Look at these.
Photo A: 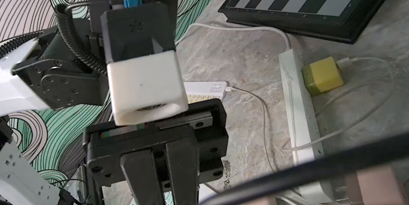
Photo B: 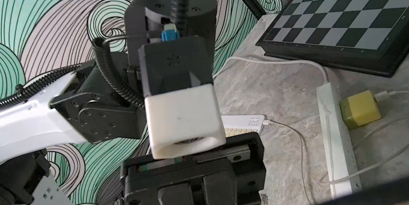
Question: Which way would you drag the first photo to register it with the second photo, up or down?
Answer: down

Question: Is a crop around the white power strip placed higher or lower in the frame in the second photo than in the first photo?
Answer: lower

